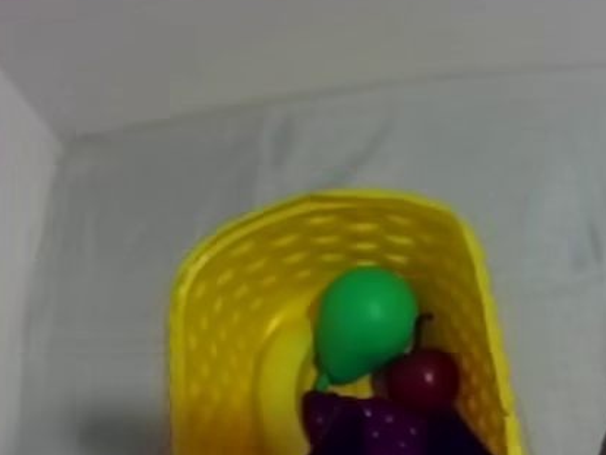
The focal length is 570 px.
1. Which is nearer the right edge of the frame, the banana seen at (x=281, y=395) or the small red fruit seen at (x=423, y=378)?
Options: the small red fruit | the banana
the small red fruit
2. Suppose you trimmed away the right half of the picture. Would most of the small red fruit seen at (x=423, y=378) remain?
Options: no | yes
no
